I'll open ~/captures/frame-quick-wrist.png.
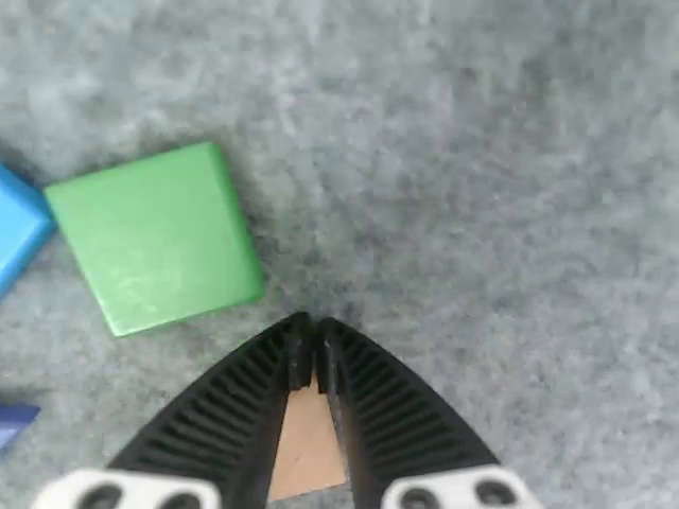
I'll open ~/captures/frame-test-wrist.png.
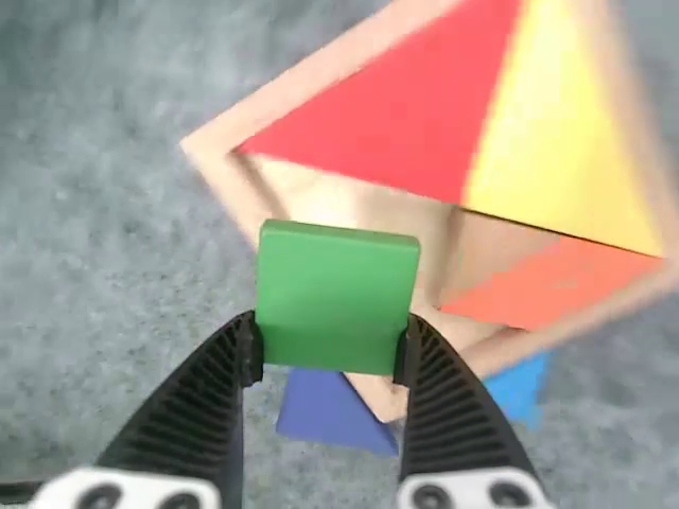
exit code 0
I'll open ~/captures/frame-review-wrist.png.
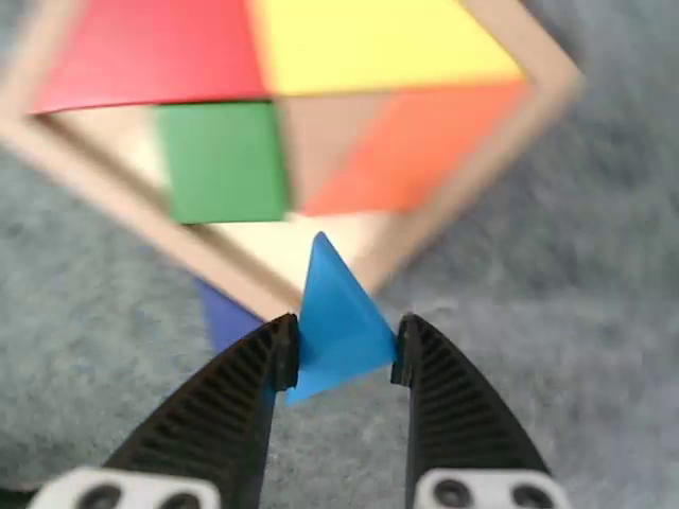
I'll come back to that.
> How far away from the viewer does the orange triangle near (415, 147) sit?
approx. 14.5 cm
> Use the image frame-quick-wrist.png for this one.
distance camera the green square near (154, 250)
approx. 10.5 cm
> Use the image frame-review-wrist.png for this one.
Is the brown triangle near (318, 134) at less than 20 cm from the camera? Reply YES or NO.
YES
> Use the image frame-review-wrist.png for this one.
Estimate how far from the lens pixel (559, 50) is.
approx. 13.4 cm
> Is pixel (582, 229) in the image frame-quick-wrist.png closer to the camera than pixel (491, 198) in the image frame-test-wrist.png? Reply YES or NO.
YES
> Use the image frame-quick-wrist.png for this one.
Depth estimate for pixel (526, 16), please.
approx. 10.4 cm
